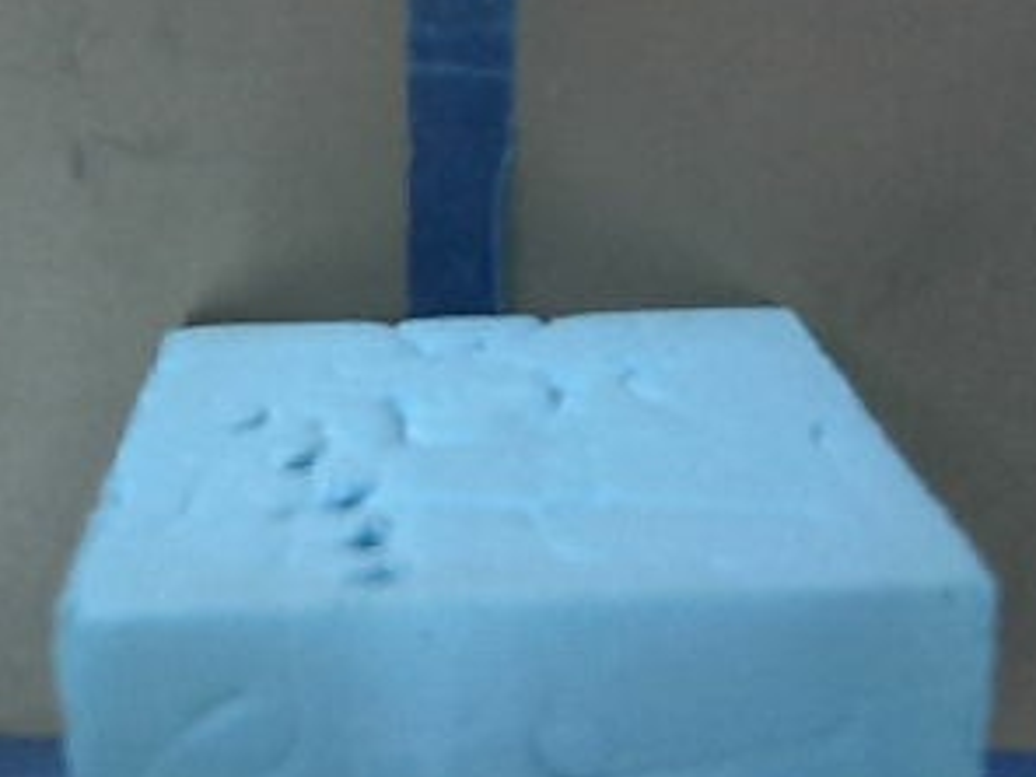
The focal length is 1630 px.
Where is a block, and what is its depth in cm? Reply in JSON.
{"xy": [526, 670], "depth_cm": 10.4}
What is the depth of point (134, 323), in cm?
16.0
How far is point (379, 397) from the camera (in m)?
0.140
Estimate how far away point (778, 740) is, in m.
0.104
